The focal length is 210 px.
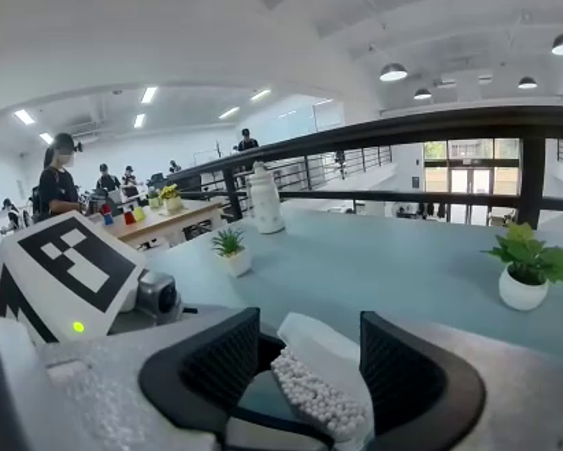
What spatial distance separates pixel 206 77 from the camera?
8.667 feet

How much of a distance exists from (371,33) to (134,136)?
656.9 cm

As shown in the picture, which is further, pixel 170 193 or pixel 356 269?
pixel 170 193

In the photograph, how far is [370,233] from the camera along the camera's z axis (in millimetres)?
442

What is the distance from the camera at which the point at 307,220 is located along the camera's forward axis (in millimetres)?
620

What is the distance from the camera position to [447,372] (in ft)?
0.14

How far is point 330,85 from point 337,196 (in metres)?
4.64

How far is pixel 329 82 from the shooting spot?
13.228 ft

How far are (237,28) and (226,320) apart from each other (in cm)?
421.2

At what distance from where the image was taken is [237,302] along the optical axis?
318mm

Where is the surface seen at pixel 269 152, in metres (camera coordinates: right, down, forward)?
(-0.061, -0.332, 0.915)

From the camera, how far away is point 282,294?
317mm

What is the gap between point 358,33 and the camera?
3.08 meters

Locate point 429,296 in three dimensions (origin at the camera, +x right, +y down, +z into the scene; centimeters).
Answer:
(19.2, 9.9, 22.7)

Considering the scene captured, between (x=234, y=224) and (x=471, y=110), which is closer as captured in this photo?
(x=471, y=110)

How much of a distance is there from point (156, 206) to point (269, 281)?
1710 mm

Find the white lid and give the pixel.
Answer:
[321, 343]

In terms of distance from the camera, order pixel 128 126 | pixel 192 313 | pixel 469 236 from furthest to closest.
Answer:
1. pixel 128 126
2. pixel 469 236
3. pixel 192 313

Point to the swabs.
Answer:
[315, 398]
